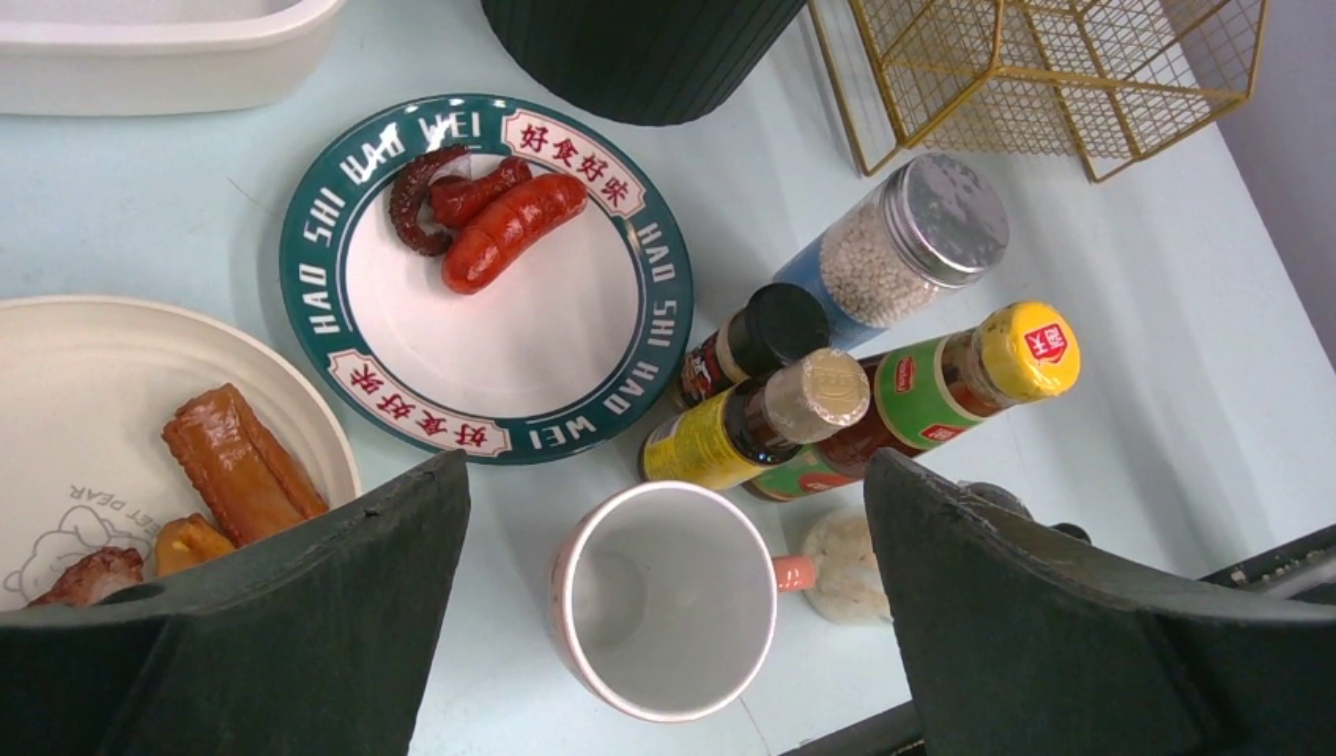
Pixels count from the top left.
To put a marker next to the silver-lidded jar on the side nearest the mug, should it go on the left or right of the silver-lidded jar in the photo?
left

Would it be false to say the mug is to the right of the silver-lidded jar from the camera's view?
yes

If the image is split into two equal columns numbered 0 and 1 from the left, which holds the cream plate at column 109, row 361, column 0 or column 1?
column 0

